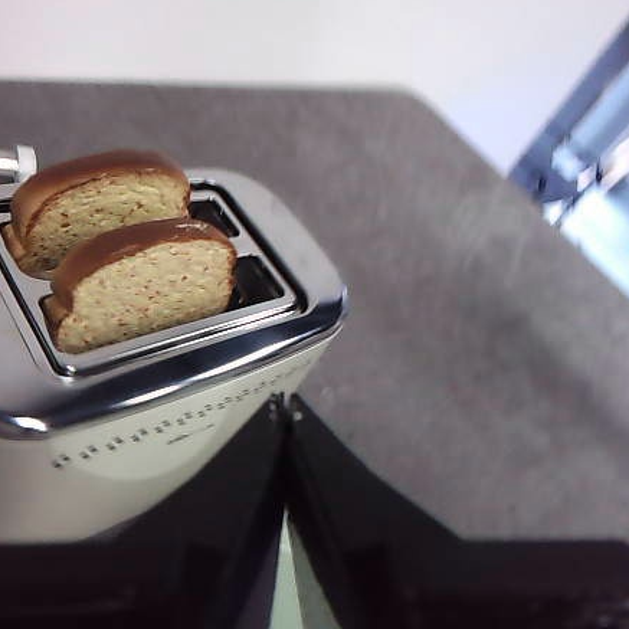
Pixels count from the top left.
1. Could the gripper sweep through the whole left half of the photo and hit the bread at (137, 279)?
Yes
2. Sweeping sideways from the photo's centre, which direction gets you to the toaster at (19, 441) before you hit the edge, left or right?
Left
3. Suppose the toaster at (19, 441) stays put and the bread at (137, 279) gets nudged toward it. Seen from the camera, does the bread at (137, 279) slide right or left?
Left
